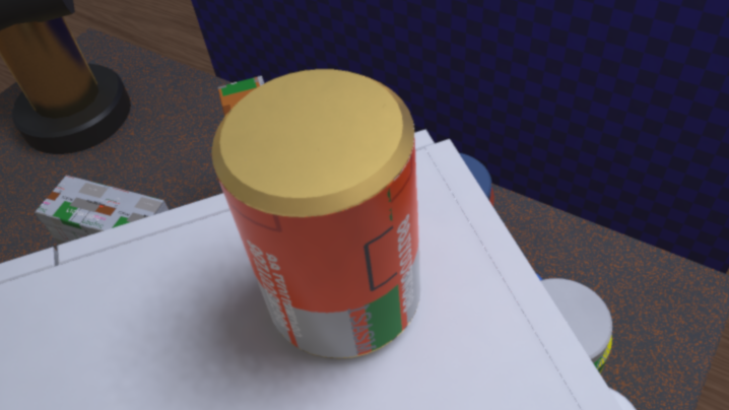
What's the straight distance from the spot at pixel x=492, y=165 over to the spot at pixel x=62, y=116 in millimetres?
586

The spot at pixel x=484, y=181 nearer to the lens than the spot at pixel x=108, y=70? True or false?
true

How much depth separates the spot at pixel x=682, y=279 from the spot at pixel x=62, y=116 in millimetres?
173

